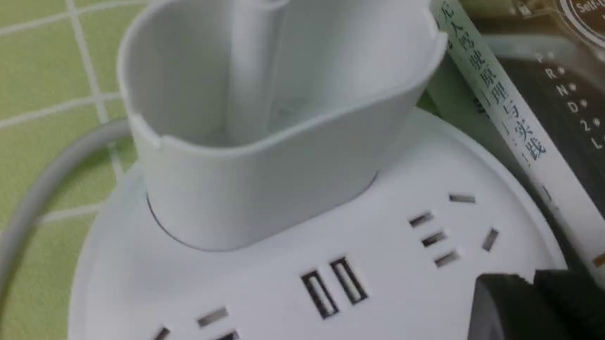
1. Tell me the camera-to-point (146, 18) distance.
127 millimeters
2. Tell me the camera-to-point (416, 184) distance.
183 millimeters
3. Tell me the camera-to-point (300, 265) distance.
168 millimeters
